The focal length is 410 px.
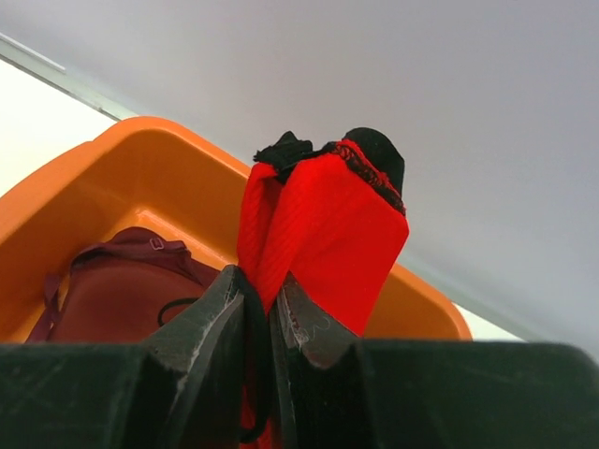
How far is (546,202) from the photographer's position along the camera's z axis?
43.7 centimetres

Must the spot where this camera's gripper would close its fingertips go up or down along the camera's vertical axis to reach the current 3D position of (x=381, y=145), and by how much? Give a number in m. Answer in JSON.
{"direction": "up", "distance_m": 0.049}

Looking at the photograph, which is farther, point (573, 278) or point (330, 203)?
point (573, 278)

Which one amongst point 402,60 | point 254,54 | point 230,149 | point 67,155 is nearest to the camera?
point 67,155

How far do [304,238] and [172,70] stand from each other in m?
0.38

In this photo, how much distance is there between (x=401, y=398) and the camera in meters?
0.03

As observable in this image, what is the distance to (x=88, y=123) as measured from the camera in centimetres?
44.4

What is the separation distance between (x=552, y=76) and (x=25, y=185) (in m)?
0.41

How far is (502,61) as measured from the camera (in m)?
0.35

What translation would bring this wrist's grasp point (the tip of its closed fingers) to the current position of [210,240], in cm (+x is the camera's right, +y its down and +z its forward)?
(-7.7, -0.1, 26.9)

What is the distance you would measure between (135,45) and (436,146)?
336 mm

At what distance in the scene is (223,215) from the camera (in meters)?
0.39

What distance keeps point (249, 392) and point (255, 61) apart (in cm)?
36.5

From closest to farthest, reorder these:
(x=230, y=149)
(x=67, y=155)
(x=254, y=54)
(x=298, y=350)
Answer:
1. (x=298, y=350)
2. (x=67, y=155)
3. (x=254, y=54)
4. (x=230, y=149)

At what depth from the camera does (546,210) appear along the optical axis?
0.45 metres

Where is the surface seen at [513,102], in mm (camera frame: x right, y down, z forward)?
(185, -107, 369)

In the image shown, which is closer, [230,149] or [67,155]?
[67,155]

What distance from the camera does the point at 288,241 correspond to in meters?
0.12

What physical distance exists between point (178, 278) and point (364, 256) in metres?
0.24

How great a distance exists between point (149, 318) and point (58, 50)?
0.35 meters

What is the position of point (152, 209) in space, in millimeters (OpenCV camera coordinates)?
(-152, -16, 408)

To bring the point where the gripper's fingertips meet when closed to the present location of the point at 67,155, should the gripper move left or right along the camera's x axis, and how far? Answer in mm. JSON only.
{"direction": "left", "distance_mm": 161}

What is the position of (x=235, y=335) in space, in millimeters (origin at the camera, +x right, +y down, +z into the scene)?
(-15, 26, 96)

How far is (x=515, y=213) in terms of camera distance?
1.505 feet

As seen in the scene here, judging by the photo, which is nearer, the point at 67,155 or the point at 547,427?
the point at 547,427

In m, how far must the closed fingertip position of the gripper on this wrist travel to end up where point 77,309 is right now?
0.23

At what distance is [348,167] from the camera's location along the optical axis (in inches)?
5.41
